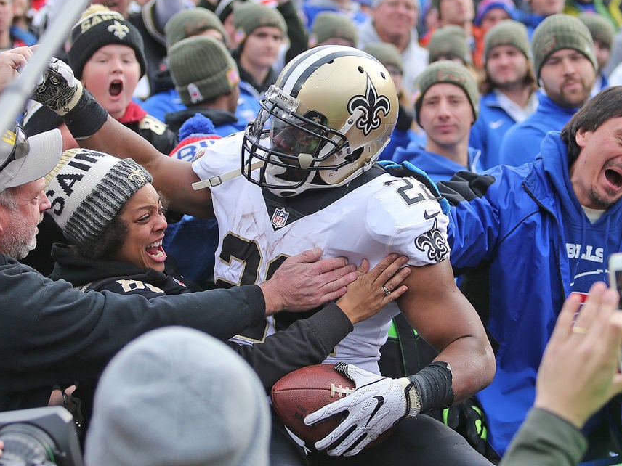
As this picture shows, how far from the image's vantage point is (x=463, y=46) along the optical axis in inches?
282

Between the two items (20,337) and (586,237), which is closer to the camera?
(20,337)

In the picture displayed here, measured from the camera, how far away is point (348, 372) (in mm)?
2774

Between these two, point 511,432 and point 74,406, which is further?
point 511,432

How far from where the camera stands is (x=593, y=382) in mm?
1706

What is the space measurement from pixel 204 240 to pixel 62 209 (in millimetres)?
824

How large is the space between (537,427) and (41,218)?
5.78 feet

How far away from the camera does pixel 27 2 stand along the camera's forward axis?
7.87 m

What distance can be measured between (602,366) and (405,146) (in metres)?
4.53

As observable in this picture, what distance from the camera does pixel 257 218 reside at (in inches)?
125

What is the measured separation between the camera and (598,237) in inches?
145

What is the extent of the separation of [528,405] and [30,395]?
197 cm

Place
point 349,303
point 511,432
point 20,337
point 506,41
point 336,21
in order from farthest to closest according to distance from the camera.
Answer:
point 336,21 > point 506,41 > point 511,432 > point 349,303 > point 20,337

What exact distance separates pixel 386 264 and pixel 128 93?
228 cm

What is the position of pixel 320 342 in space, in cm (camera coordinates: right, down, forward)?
(3, 36, 283)

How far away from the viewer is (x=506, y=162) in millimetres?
5210

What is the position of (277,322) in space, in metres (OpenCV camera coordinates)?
(-0.12, 0.31, 3.05)

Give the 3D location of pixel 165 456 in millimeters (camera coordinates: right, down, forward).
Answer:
(-254, 391, 1534)

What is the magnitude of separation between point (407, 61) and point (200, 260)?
490 cm

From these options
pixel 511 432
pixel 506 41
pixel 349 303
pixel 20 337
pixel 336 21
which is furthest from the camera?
pixel 336 21

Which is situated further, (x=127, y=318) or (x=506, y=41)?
(x=506, y=41)

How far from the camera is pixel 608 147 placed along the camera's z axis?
365cm

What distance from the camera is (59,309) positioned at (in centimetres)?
251
